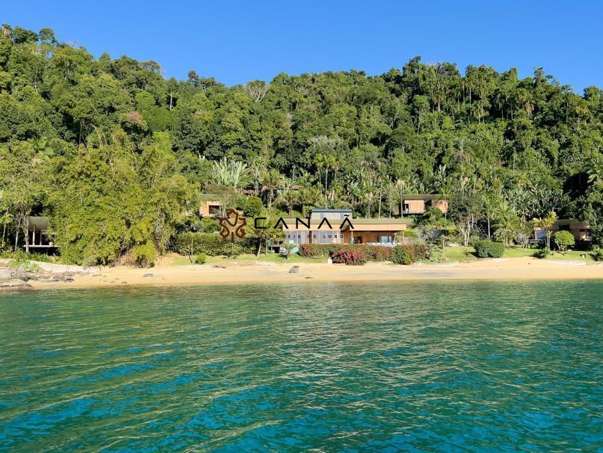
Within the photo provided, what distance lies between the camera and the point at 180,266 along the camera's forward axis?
4369cm

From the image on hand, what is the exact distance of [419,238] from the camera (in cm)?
5718

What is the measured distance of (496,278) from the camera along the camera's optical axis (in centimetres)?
4028

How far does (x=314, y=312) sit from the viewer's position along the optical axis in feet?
74.4

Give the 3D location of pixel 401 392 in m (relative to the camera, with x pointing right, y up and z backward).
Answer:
(2.40, -4.02, -11.02)

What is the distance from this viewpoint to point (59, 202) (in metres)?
42.6

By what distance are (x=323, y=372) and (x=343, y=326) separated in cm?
656

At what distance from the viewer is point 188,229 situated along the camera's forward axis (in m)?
53.4

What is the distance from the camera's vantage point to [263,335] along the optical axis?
17366 mm

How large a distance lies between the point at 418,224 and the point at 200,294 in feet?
149

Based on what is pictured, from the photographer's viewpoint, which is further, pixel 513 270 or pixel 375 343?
pixel 513 270

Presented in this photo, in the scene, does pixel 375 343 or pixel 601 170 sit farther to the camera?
pixel 601 170

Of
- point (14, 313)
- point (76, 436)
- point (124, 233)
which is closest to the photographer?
point (76, 436)

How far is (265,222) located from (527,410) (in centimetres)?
3941

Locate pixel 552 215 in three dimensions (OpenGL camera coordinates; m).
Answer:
(32.65, 1.41, -59.88)

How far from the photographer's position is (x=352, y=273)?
42.3 m

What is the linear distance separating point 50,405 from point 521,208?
246ft

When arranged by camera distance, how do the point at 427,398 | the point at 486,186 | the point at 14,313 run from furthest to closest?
the point at 486,186
the point at 14,313
the point at 427,398

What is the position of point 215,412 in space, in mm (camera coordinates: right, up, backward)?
(-1871, -4048, -9802)

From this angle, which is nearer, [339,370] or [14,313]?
[339,370]

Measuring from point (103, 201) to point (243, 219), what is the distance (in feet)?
49.4

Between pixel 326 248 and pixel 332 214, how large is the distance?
1383cm

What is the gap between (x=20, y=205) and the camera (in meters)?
43.4
